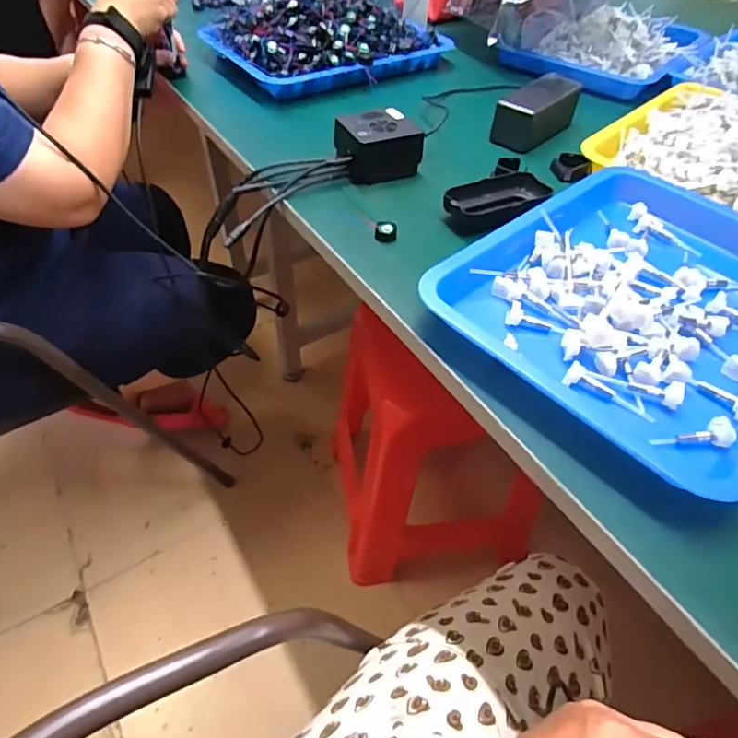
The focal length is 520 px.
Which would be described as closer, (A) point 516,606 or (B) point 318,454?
(A) point 516,606

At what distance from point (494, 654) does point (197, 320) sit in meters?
0.624

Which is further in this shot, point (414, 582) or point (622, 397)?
point (414, 582)

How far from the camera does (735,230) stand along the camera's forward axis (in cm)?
50.1

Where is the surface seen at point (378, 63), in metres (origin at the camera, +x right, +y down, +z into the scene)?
(0.013, -0.431, 0.734)

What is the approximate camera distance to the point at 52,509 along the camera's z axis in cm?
109.8

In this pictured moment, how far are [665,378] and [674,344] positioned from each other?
0.039 metres

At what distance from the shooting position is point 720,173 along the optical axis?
0.535 metres

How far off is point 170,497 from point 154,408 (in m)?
0.191

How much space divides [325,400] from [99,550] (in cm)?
59.8

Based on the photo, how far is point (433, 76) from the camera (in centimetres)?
79.8

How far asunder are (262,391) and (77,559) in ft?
1.825

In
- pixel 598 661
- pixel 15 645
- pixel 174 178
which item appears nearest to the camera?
pixel 598 661

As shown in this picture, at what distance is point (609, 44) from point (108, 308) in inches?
32.70

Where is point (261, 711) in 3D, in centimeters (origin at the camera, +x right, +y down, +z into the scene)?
(-17.8, 56.5, 86.0)

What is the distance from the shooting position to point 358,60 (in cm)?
71.3

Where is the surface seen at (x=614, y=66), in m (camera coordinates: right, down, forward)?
(0.359, -0.443, 0.766)

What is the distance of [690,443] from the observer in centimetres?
35.1

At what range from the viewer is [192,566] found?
1.007 metres

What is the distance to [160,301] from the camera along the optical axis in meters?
0.770

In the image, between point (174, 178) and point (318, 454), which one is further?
point (174, 178)

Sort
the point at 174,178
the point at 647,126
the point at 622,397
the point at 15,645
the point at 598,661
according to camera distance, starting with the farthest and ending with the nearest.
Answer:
1. the point at 174,178
2. the point at 15,645
3. the point at 647,126
4. the point at 598,661
5. the point at 622,397

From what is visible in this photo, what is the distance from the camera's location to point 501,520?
917mm
